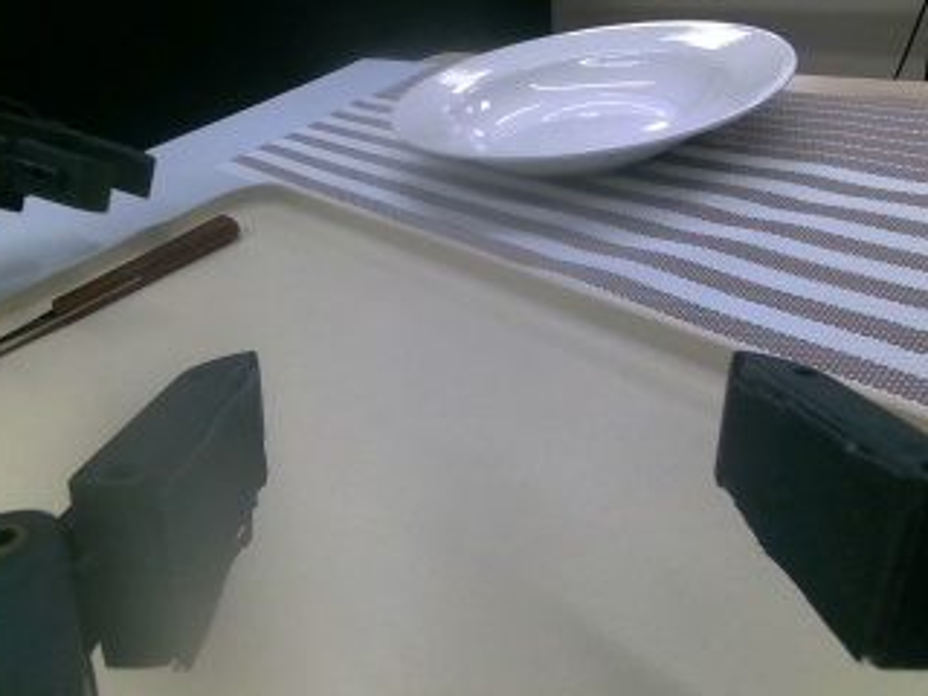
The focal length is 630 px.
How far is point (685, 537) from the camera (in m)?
0.15
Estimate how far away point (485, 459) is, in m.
0.18
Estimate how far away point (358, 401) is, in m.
0.22
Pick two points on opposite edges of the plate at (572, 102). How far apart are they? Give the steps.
Real size ≈ 19.6 cm
Edge pixels: (401, 138), (796, 59)
Size in the image = √((796 - 401)² + (138 - 59)²) = 403 px
